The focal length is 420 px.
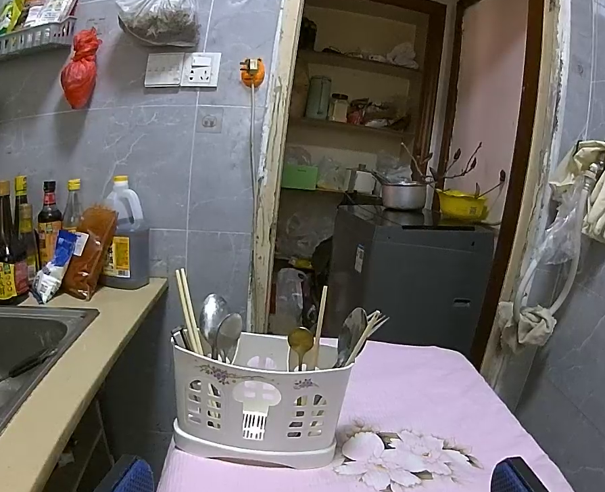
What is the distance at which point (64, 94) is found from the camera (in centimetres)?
87.2

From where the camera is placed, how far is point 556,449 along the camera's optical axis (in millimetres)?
901

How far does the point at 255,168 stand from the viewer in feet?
3.164

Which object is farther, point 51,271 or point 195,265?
point 195,265

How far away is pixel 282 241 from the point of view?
222.7 centimetres

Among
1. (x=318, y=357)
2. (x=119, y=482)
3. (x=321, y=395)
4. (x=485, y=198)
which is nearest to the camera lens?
(x=119, y=482)

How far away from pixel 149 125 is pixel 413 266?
3.186 feet

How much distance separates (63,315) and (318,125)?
1.825 meters

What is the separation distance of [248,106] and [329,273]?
1.114 m

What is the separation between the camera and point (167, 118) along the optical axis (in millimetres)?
913

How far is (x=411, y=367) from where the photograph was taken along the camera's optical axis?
672 millimetres

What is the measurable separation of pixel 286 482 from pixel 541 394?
3.271ft

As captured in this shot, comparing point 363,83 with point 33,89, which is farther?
point 363,83

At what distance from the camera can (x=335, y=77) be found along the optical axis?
7.299 ft

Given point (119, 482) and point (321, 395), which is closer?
point (119, 482)

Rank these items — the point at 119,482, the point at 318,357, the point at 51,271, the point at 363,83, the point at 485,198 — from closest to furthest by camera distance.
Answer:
the point at 119,482 → the point at 318,357 → the point at 51,271 → the point at 485,198 → the point at 363,83

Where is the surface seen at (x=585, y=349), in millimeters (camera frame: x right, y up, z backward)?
(743, -231, -886)

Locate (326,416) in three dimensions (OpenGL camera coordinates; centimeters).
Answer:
(2.5, -17.7, -40.9)

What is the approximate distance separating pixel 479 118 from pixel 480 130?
0.221 feet

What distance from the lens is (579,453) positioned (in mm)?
807

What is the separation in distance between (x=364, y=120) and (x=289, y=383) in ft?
6.779

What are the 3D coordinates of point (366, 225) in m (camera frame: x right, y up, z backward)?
(0.224, 0.077, -1.465)

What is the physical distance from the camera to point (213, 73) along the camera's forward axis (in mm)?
897
